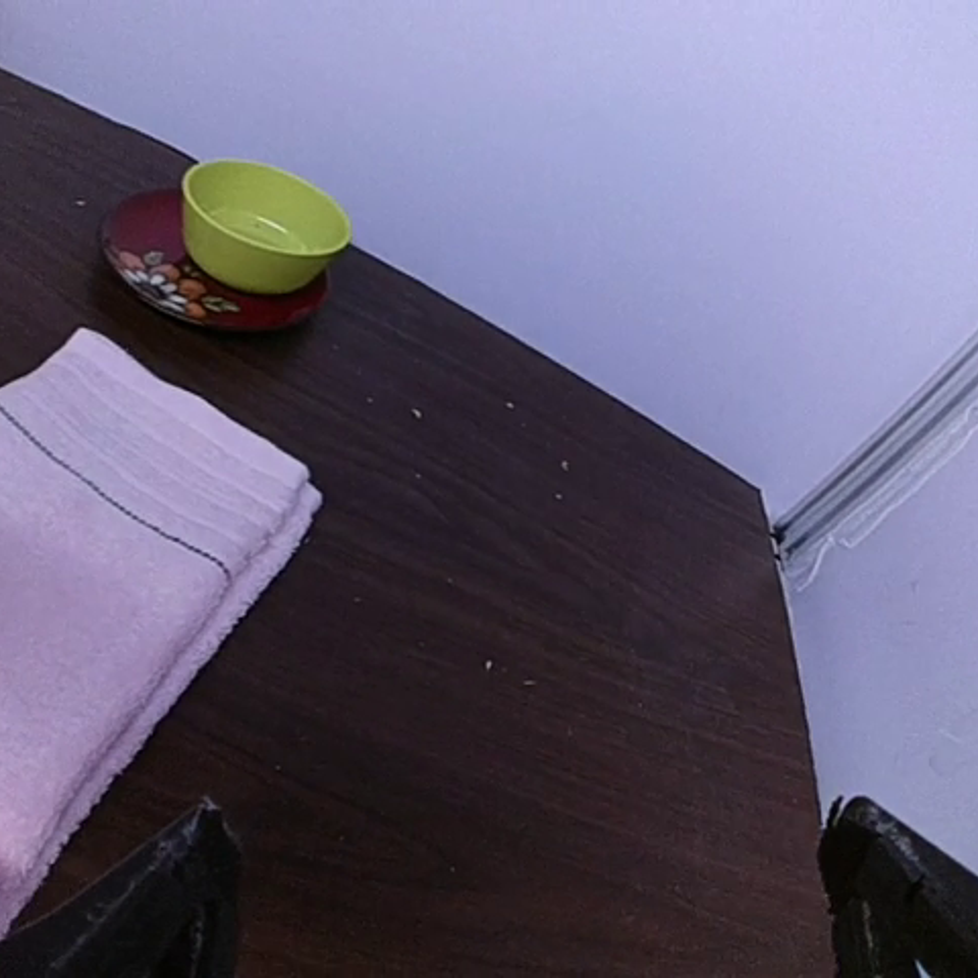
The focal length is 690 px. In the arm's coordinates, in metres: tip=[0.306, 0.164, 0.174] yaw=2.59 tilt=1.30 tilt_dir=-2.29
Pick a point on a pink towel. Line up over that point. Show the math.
Pink towel: pixel (70, 540)
Where the gripper would land: (283, 960)
Error right in the picture ≈ -0.120 m
Error up in the picture ≈ 0.125 m
Picture right, in the arm's axes = (cos(yaw), sin(yaw)) = (cos(2.59), sin(2.59)) = (-0.852, 0.524)
Picture up, in the arm's axes = (-sin(yaw), cos(yaw)) = (-0.524, -0.852)
Move = error right × picture right + error up × picture up = -0.120 × (-0.852, 0.524) + 0.125 × (-0.524, -0.852) = (0.037, -0.169) m
New position = tip + move = (0.306, 0.164) + (0.037, -0.169) = (0.343, -0.005) m
Length of the move = √(0.037² + (-0.169)²) = 0.173 m
Already lined up (within 0.02 m)? 0.173 ≥ 0.02, so no
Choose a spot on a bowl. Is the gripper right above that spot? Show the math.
Bowl: pixel (263, 212)
Where the gripper would land: (283, 960)
Error right in the picture ≈ -0.131 m
Error up in the picture ≈ 0.407 m
Picture right, in the arm's axes = (cos(yaw), sin(yaw)) = (cos(2.59), sin(2.59)) = (-0.852, 0.524)
Picture up, in the arm's axes = (-sin(yaw), cos(yaw)) = (-0.524, -0.852)
Move = error right × picture right + error up × picture up = -0.131 × (-0.852, 0.524) + 0.407 × (-0.524, -0.852) = (-0.102, -0.415) m
New position = tip + move = (0.306, 0.164) + (-0.102, -0.415) = (0.204, -0.251) m
Length of the move = √((-0.102)² + (-0.415)²) = 0.427 m
Lined up (within 0.02 m)? 0.427 ≥ 0.02, so no
